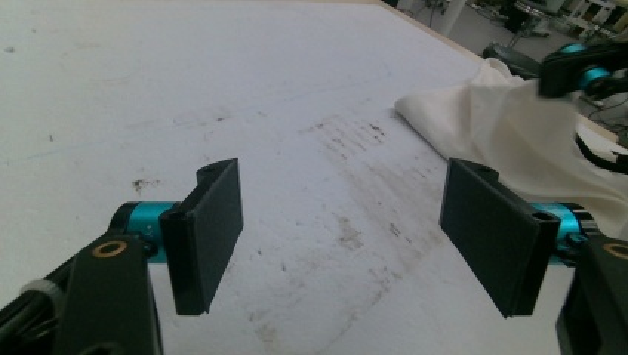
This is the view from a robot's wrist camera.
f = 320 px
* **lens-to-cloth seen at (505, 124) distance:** 25.9 cm
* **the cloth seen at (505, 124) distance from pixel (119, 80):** 29.7 cm
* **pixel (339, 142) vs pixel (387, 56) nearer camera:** pixel (339, 142)
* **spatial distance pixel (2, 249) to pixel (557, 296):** 28.4 cm
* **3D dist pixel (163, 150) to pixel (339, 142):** 12.2 cm
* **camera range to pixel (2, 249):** 13.1 cm
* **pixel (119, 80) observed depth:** 22.8 cm
